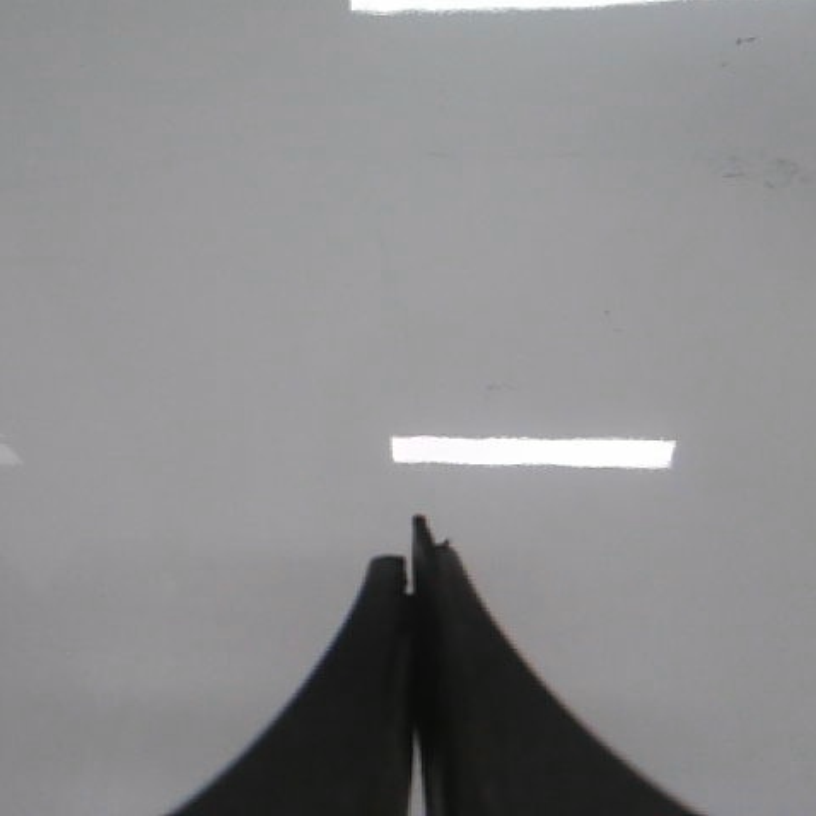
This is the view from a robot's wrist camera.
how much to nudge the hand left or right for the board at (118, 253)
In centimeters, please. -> 12.2cm left
